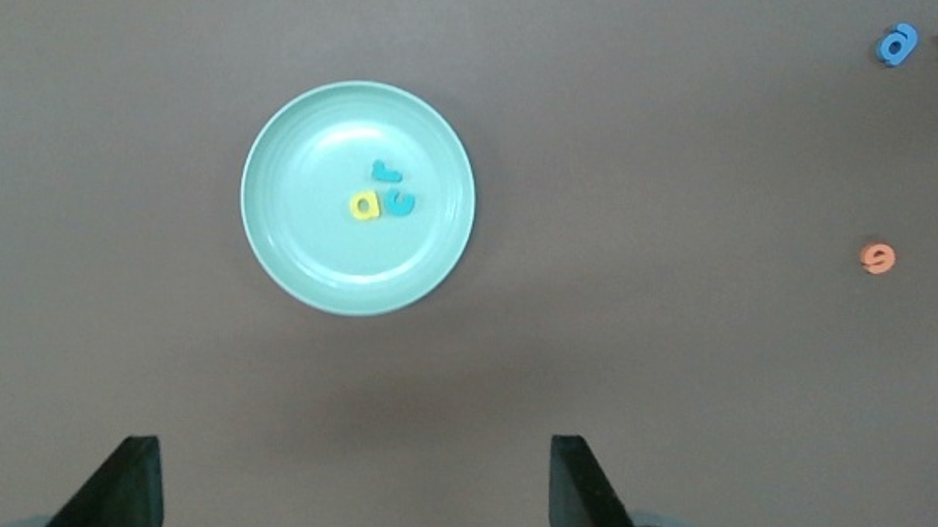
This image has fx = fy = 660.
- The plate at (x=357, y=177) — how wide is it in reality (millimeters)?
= 197
